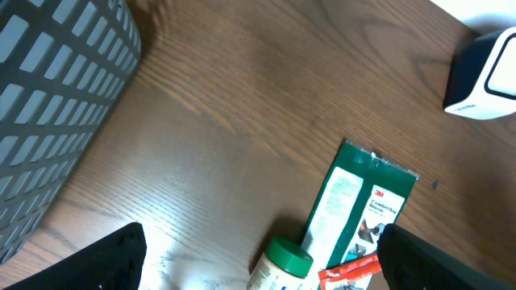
Q: For the next grasp on the grey slotted basket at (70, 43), shift left or shift right? Format: JSON
A: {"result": "left"}
Q: Given the wrist camera frame, should the end effector be moved up or down to point directly at the grey slotted basket? Format: JSON
A: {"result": "up"}
Q: How far forward must the end effector still travel before its fingertips draw level with the grey slotted basket? In metres, please. No need to be exact. Format: JSON
A: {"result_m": 0.13}
